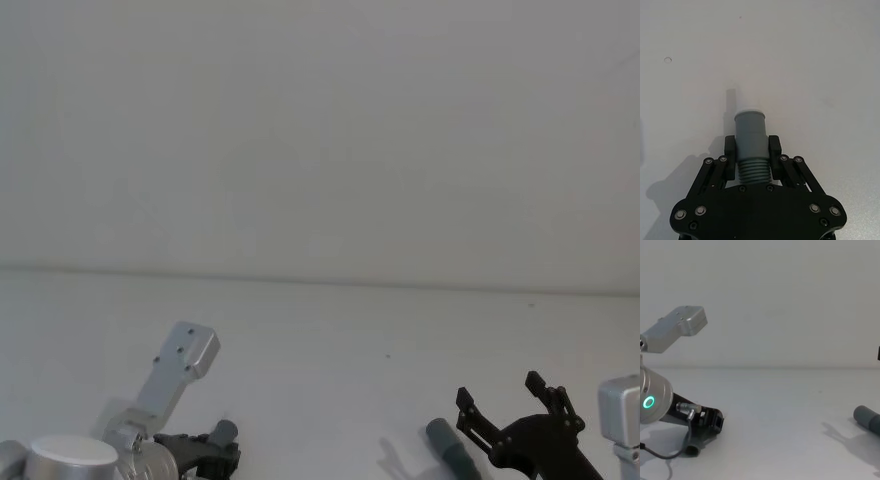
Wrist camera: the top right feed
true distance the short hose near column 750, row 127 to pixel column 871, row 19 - 20.9cm
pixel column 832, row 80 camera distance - 20.3cm
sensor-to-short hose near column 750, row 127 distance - 16.5cm
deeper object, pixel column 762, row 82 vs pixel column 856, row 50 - pixel column 856, row 50
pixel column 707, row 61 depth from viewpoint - 19.5cm
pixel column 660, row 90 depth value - 17.7cm
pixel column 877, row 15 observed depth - 25.0cm
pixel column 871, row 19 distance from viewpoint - 24.7cm
